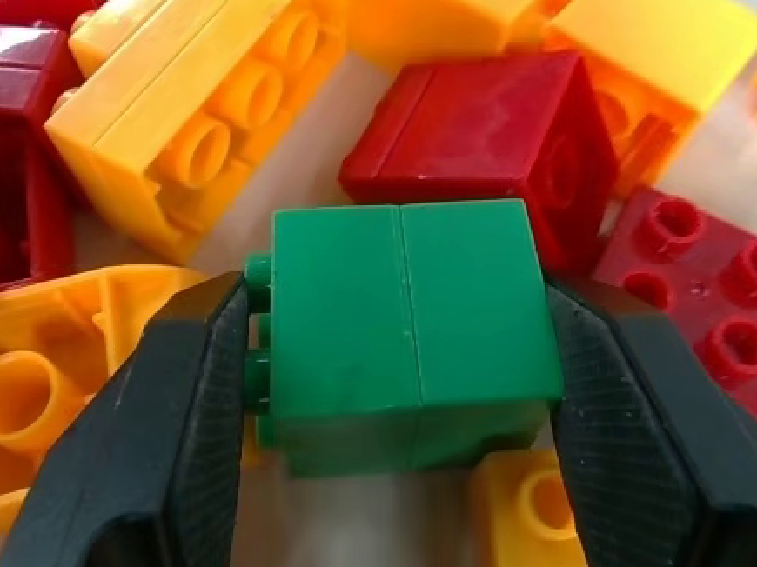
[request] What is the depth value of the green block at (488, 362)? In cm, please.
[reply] 8.5
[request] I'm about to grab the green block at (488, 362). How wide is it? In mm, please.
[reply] 18
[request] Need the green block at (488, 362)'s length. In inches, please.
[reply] 1.4
